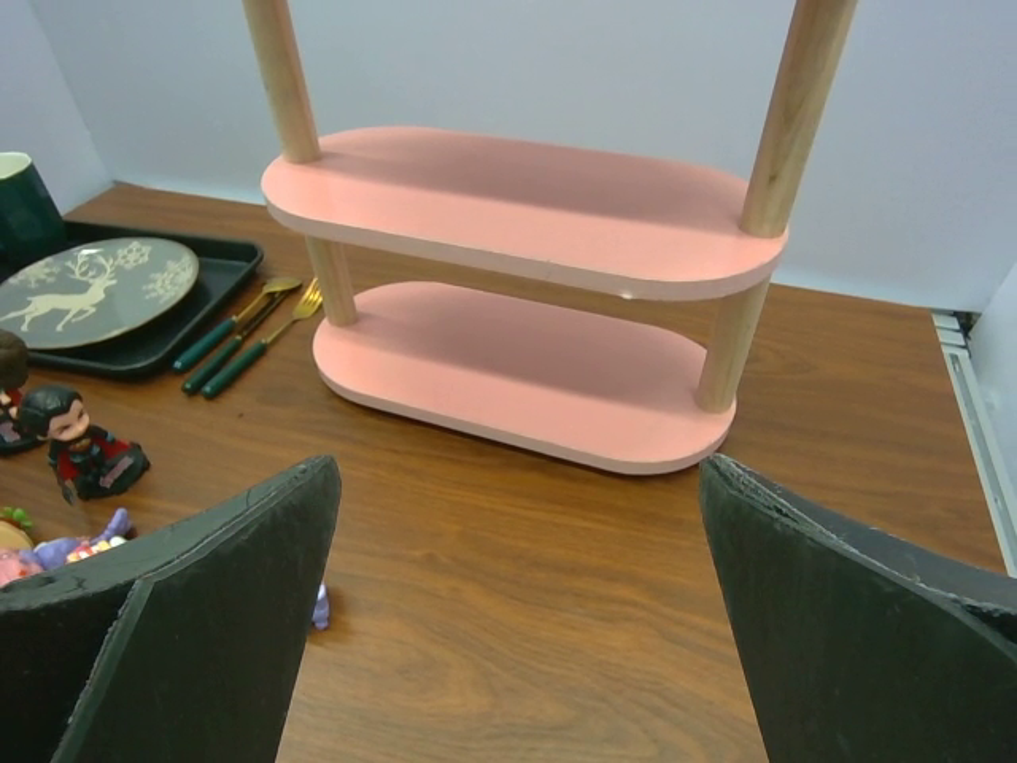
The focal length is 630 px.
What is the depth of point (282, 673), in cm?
11.5
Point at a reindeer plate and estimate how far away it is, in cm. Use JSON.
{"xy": [86, 294], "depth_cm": 68.9}
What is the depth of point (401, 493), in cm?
49.9
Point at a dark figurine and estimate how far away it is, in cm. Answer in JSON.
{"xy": [92, 464], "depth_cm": 49.7}
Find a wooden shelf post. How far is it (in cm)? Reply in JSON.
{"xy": [828, 35], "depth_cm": 32.1}
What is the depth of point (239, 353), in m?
0.629
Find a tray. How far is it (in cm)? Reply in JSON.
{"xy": [143, 350], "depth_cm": 62.1}
